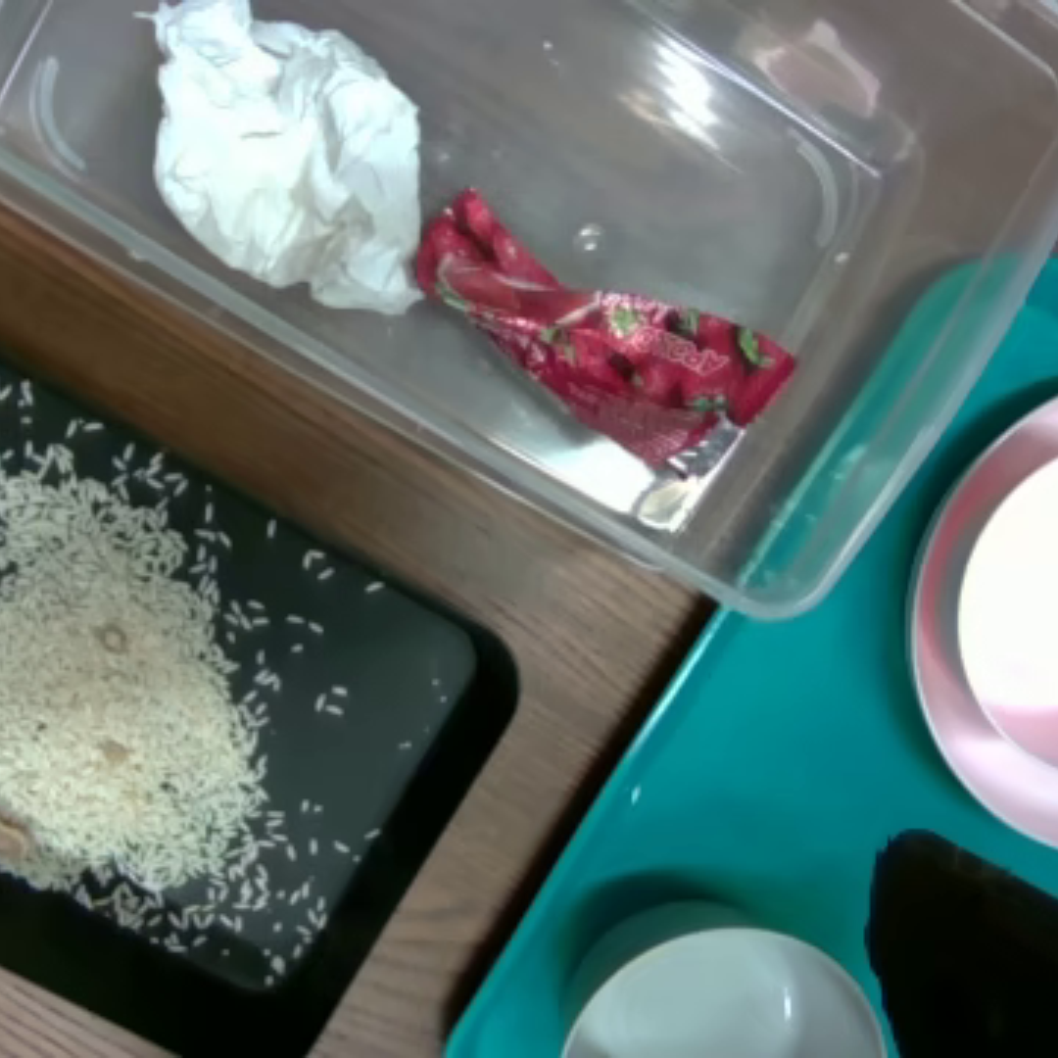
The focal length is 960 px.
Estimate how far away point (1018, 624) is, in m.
0.363
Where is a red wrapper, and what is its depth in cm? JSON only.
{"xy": [656, 368], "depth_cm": 30.6}
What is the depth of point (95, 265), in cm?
34.2
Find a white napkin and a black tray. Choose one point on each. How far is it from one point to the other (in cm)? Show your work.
White napkin: at (289, 119), depth: about 30.6 cm
Black tray: at (389, 765), depth: about 36.5 cm
Difference in the image plane: about 22.4 cm
Depth difference = 36.5 - 30.6 = 5.9 cm
Straight-line distance = sqrt(difference in the image plane^2 + depth difference^2) = sqrt(22.4^2 + 5.9^2) = 23.2 cm
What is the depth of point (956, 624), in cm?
33.5
